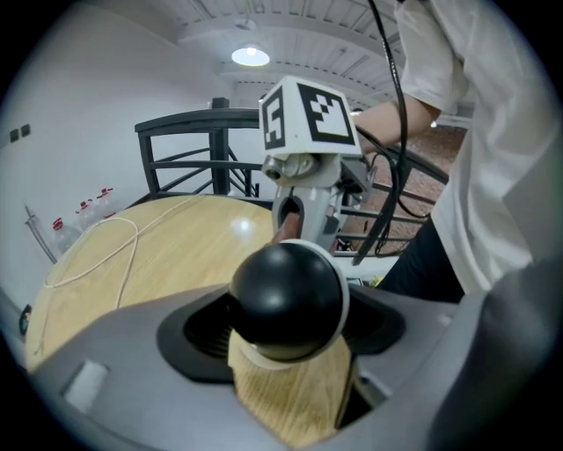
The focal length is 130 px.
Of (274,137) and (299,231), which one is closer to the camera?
(274,137)

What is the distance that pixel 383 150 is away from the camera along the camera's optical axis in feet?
0.41

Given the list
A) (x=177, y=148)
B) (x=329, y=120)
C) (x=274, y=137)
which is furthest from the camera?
(x=177, y=148)

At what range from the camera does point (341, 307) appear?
75 mm

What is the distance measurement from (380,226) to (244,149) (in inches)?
109.33

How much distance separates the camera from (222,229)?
233mm

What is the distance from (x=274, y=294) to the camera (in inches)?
2.84

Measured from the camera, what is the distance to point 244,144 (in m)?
2.44

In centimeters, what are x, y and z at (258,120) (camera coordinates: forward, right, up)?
(38.3, -8.2, 35.8)

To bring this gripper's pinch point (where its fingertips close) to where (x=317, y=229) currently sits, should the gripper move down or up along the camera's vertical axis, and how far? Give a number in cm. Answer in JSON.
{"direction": "up", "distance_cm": 4.8}

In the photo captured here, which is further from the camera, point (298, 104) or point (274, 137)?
point (274, 137)

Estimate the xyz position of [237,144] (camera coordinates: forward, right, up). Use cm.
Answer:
(242.9, -93.2, 164.2)

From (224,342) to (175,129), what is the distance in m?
0.71

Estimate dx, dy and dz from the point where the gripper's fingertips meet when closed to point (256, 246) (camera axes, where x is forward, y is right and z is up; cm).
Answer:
(10.2, -5.0, 1.7)

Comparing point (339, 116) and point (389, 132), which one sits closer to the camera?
point (339, 116)

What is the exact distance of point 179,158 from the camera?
0.73m

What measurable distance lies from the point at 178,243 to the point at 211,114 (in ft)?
1.56

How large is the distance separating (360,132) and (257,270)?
18.4cm

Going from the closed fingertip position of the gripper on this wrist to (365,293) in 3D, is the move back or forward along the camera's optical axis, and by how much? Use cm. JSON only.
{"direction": "back", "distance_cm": 3.4}

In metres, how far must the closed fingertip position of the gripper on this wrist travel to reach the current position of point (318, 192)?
0.08

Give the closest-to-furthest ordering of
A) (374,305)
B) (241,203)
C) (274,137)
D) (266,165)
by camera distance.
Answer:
(374,305) < (274,137) < (266,165) < (241,203)

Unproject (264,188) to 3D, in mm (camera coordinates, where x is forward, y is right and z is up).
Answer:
(3009, -412, 838)

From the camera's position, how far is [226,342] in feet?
0.26

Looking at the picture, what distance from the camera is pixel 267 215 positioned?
0.959 ft

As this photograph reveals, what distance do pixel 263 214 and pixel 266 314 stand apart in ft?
0.78

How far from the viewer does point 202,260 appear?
171mm

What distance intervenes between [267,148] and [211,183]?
1.58 meters
